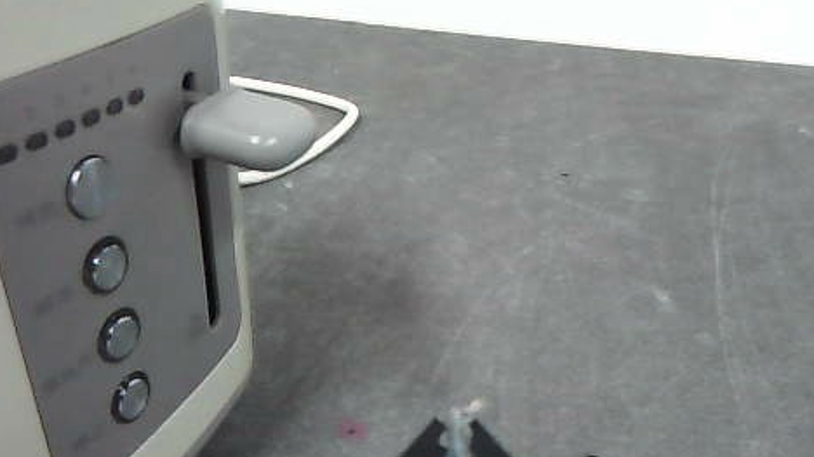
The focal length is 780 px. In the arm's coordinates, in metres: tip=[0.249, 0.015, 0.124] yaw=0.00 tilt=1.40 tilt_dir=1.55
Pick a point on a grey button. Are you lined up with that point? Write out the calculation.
Grey button: pixel (131, 397)
Where the gripper would land if lowered vertically: below the image
Offset right in the image ~ -0.083 m
Offset up in the image ~ 0.060 m
Image right, in the arm's axes = (cos(yaw), sin(yaw)) = (cos(0.00), sin(0.00)) = (1.000, 0.000)
Image up, in the arm's axes = (-sin(yaw), cos(yaw)) = (0.000, 1.000)
Move = offset right * image right + offset up * image up = -0.083 * (1.000, 0.000) + 0.060 * (0.000, 1.000) = (-0.083, 0.060) m
Target = tip + move = (0.249, 0.015) + (-0.083, 0.060) = (0.166, 0.075) m
Distance to move = sqrt((-0.083)**2 + 0.060**2) = 0.102 m
Lined up (within 0.02 m)? 0.102 >= 0.02, so no
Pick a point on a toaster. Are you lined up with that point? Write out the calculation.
Toaster: pixel (77, 350)
Where the gripper would land if lowered vertically: below the image
Offset right in the image ~ -0.088 m
Offset up in the image ~ 0.048 m
Image right, in the arm's axes = (cos(yaw), sin(yaw)) = (cos(0.00), sin(0.00)) = (1.000, 0.000)
Image up, in the arm's axes = (-sin(yaw), cos(yaw)) = (0.000, 1.000)
Move = offset right * image right + offset up * image up = -0.088 * (1.000, 0.000) + 0.048 * (0.000, 1.000) = (-0.088, 0.048) m
Target = tip + move = (0.249, 0.015) + (-0.088, 0.048) = (0.161, 0.063) m
Distance to move = sqrt((-0.088)**2 + 0.048**2) = 0.100 m
Lined up (within 0.02 m)? 0.100 >= 0.02, so no
